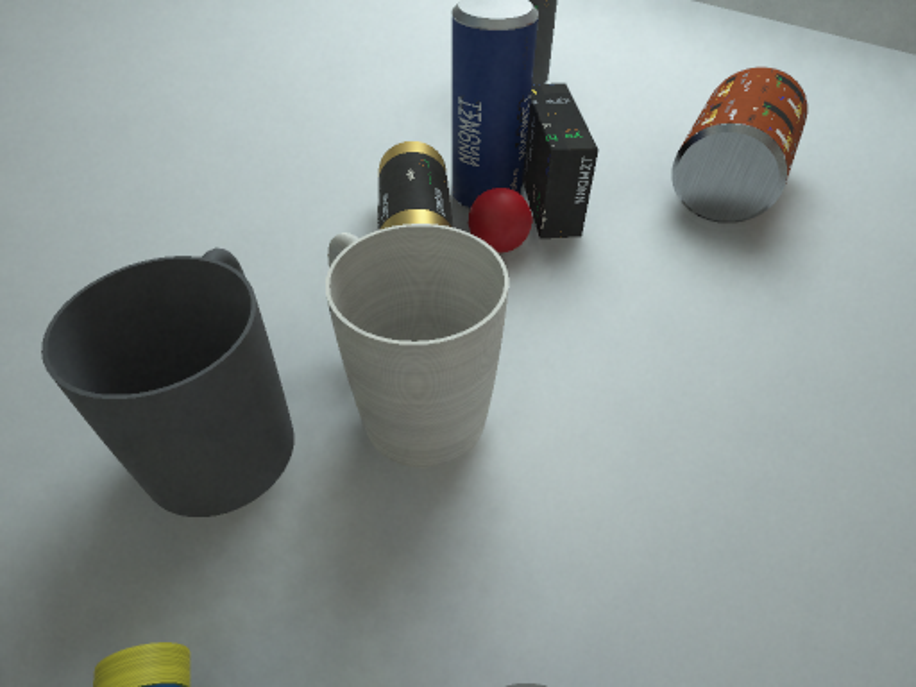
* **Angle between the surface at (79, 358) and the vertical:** 1°
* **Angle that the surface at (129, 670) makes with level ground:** 4°
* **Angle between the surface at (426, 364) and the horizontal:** 89°
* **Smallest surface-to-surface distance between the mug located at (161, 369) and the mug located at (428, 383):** 2.8 cm
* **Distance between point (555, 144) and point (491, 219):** 6.2 cm
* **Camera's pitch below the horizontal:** 47°
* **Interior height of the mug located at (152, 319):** 8.4 cm
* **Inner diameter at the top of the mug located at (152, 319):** 7.5 cm
